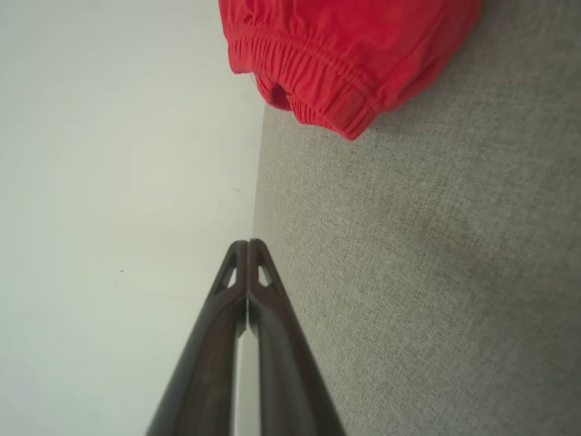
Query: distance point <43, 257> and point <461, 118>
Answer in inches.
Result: roughly 25.4 inches
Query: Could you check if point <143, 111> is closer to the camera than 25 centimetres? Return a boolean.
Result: false
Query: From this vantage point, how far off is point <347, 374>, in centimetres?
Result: roughly 18.5 centimetres
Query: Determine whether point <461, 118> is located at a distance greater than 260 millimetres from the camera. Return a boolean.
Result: false
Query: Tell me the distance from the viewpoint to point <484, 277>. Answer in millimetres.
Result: roughly 119 millimetres
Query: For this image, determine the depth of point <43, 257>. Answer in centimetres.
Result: roughly 49.2 centimetres
